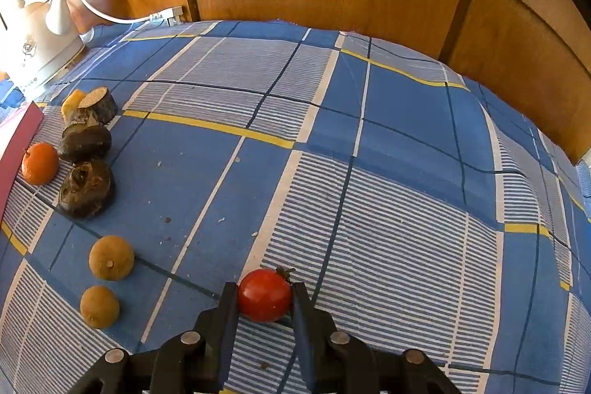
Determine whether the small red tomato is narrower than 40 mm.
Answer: Yes
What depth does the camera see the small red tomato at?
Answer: Approx. 108 mm
